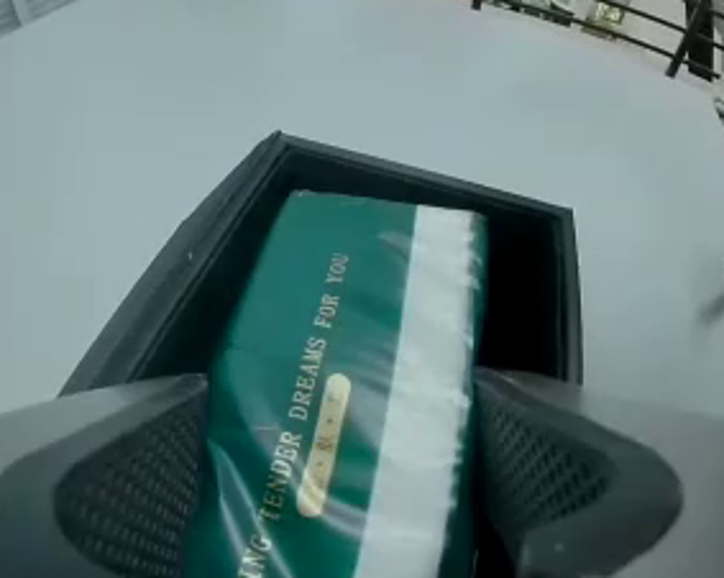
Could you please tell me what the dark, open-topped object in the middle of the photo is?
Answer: An open box or bin
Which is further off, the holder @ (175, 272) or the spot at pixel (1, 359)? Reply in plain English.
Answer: The farther one is the spot at pixel (1, 359).
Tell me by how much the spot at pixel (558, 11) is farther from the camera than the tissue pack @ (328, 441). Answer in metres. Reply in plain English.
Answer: 2.032 meters behind.
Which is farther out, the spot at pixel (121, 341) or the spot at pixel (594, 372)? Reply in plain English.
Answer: The spot at pixel (594, 372), it's more distant.
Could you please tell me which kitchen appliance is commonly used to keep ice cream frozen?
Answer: A freezer
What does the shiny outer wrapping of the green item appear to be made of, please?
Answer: Thin plastic film
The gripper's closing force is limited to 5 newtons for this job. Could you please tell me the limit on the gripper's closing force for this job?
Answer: The closing force is limited to 5 newtons.
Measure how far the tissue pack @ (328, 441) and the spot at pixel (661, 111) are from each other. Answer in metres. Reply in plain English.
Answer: Around 0.490 meters, point to point.
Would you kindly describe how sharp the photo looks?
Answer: The photo is somewhat soft and slightly blurry.
